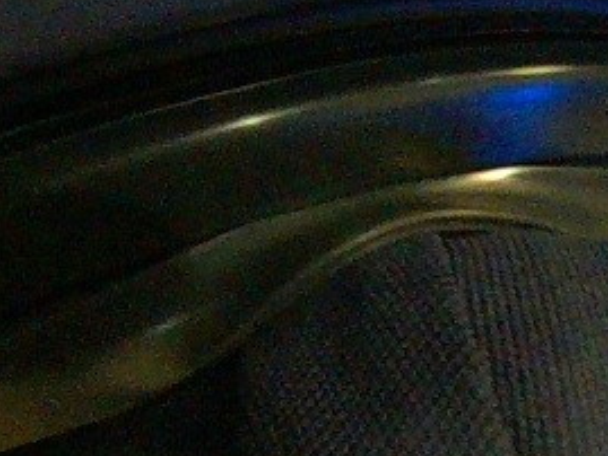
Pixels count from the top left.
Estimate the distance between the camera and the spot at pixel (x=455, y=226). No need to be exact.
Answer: Roughly 8 cm
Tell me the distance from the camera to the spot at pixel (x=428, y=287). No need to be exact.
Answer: Roughly 6 cm
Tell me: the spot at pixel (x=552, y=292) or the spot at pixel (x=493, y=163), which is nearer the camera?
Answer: The spot at pixel (x=552, y=292)
